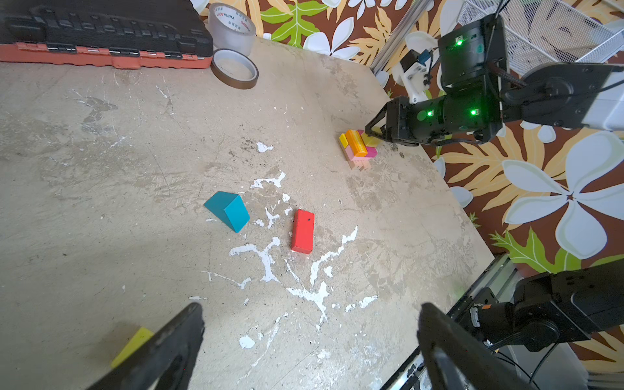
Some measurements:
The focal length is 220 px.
Only counting the approach direction, the red block @ column 304, row 217 is forward of the fingertip plane by 230 mm.
The left-right offset of the red block @ column 304, row 217 with respect to the end effector is 6 mm left.
The gap between the jaw tips and the yellow block @ column 356, row 144 is about 400 mm.
